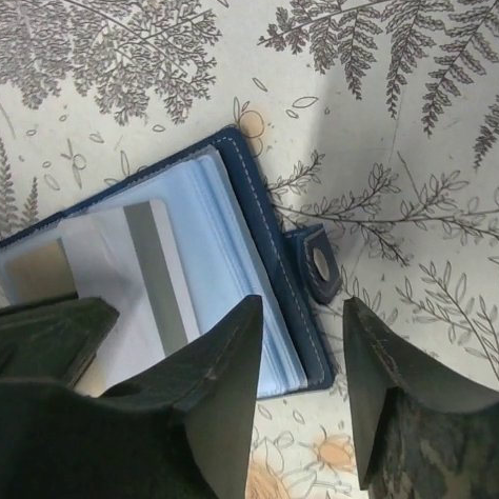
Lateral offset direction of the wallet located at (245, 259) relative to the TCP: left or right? Left
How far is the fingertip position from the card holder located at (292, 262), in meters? 0.024m
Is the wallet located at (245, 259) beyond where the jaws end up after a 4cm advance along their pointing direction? No
